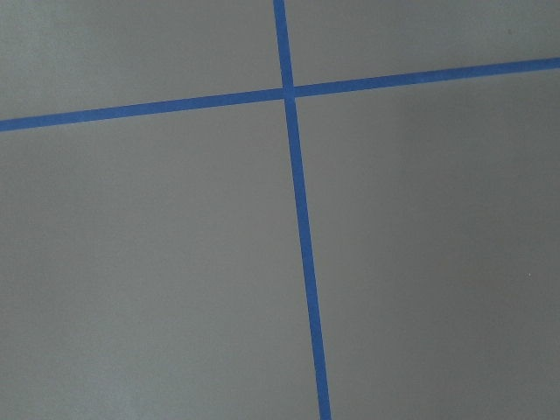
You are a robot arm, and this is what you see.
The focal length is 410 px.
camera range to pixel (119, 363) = 373 millimeters
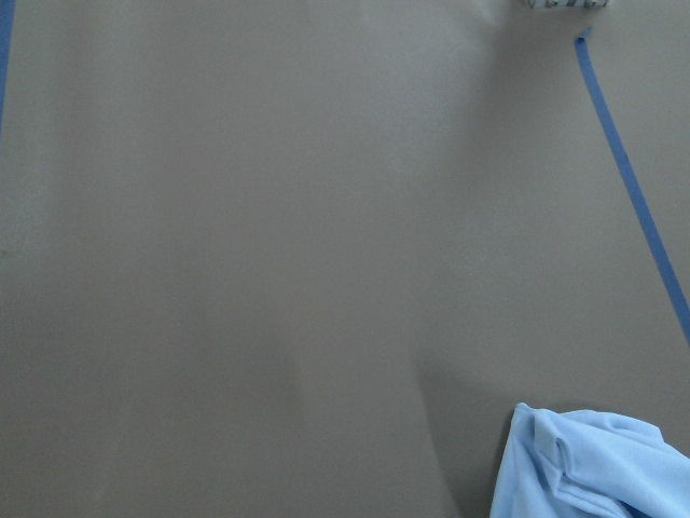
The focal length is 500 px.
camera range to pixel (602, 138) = 346 millimeters
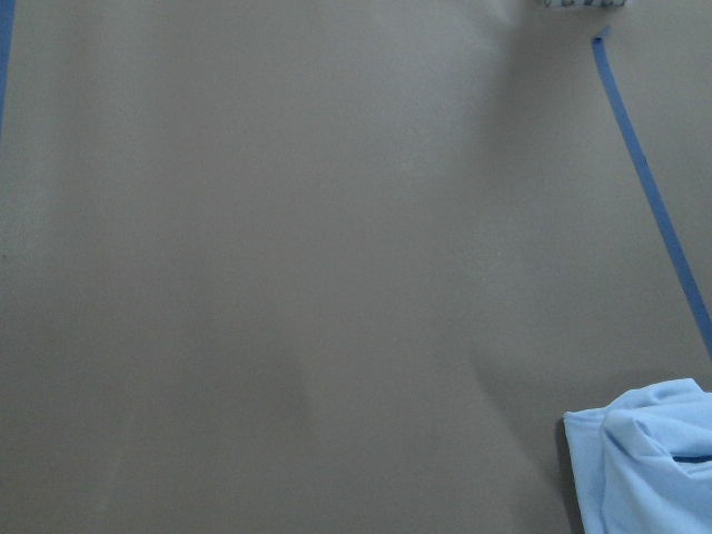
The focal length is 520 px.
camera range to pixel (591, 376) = 286 millimeters
